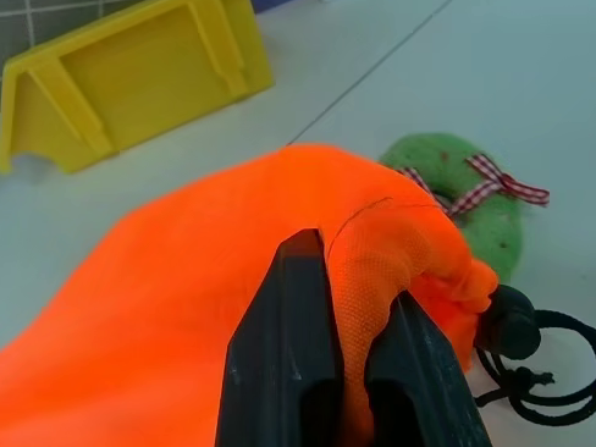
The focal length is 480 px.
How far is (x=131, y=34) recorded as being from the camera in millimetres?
252

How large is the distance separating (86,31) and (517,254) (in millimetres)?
226

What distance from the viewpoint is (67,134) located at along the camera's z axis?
0.925 feet

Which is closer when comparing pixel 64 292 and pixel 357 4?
pixel 64 292

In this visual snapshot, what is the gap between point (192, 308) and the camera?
0.418 feet

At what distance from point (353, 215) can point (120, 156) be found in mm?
258

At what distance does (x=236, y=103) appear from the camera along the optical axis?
30.6cm

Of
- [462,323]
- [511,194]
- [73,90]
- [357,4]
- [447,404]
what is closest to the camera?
[447,404]

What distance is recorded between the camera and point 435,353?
65 millimetres

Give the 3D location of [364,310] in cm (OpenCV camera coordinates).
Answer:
(0.9, 1.2, 6.8)

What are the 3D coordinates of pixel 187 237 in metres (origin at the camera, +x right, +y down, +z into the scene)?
(-0.033, 0.004, 0.141)

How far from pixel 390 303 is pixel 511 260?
0.114 metres

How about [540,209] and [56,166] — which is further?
[56,166]

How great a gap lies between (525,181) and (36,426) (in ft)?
0.675

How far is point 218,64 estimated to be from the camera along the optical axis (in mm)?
280

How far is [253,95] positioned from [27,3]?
134 millimetres

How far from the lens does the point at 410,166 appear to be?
0.669ft

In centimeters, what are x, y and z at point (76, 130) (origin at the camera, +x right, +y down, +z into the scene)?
(-13.2, -5.6, 27.8)

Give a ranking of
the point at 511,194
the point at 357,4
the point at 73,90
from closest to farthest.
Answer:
the point at 511,194, the point at 73,90, the point at 357,4

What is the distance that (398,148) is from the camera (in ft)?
0.689

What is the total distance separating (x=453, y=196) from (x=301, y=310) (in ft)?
0.469

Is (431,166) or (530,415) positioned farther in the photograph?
(431,166)

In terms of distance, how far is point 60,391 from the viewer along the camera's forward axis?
15.4 centimetres
